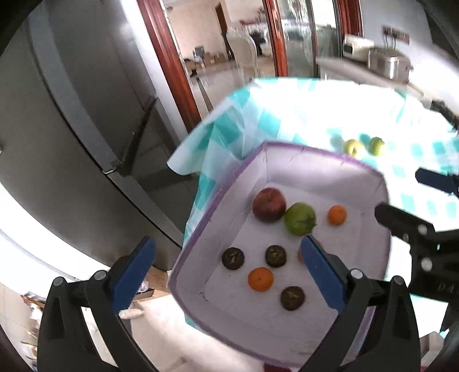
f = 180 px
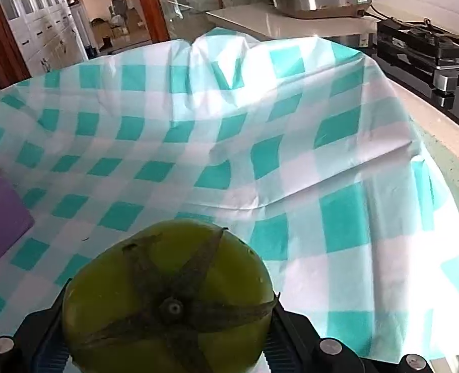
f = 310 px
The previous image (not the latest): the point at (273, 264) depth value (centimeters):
26.6
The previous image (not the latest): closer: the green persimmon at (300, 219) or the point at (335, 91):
green persimmon at (300, 219)
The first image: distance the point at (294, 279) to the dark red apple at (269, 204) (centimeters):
13.9
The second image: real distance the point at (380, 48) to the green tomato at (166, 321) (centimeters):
78.6
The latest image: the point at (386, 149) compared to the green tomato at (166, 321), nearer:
green tomato at (166, 321)
